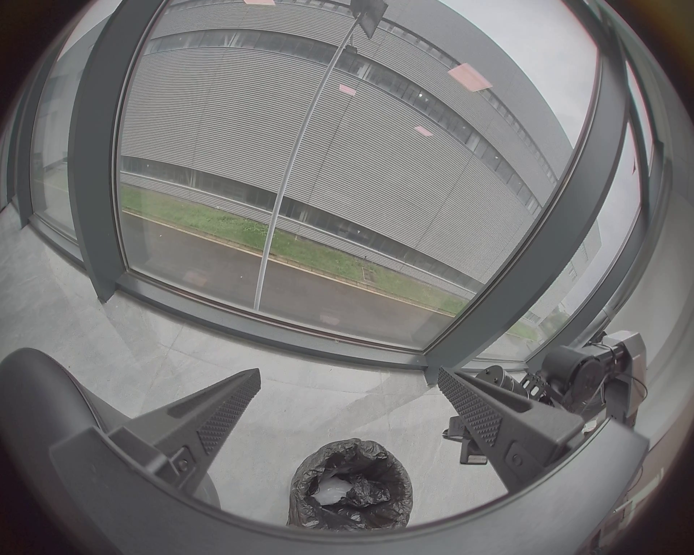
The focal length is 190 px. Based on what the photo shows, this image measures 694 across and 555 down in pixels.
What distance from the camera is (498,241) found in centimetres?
52.8

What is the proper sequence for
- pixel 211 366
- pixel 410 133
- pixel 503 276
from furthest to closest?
1. pixel 503 276
2. pixel 211 366
3. pixel 410 133

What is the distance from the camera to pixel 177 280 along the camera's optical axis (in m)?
0.52

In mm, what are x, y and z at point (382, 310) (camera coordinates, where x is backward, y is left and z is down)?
(-672, -132, 116)

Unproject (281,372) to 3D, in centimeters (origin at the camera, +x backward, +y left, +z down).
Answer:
(-56.1, 21.4, 30.8)

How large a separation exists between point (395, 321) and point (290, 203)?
55.7 centimetres

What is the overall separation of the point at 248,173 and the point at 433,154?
445mm

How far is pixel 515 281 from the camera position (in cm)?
53.7

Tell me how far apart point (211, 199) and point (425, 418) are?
1.06m

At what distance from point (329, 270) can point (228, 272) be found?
0.32 meters

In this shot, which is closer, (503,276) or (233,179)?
(233,179)

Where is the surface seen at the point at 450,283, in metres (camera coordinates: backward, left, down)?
(-0.621, -0.374, 0.015)

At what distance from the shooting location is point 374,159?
1.261ft

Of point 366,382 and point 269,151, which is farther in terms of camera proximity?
point 366,382

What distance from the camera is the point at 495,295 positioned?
23.62 inches

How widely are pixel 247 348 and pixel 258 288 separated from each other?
0.688 ft

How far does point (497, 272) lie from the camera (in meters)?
0.60

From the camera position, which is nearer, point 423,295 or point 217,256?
point 217,256

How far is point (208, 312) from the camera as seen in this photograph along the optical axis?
0.55 m

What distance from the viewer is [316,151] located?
1.204 feet

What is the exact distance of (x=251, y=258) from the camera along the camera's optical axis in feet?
1.68

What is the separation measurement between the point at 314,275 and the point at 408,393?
2.054 feet

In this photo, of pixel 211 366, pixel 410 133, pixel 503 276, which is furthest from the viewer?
pixel 503 276
